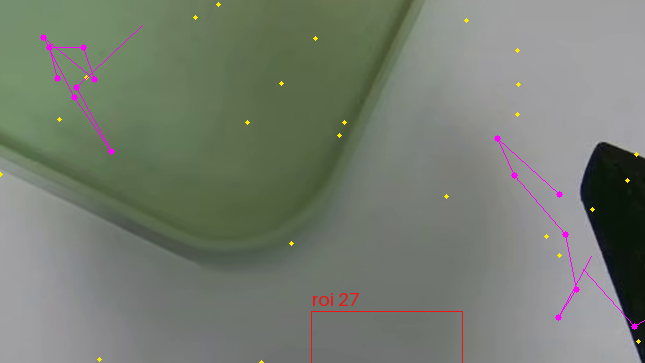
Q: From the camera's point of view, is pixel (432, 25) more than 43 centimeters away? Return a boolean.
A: false
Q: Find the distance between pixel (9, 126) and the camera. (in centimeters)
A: 24.6 centimeters
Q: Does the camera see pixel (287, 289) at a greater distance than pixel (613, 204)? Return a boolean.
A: true
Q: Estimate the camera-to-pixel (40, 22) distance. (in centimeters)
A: 25.4 centimeters
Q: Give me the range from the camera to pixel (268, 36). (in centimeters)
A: 24.9 centimeters
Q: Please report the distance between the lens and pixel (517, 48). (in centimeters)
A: 24.6 centimeters
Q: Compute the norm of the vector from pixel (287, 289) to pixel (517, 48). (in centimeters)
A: 9.7 centimeters
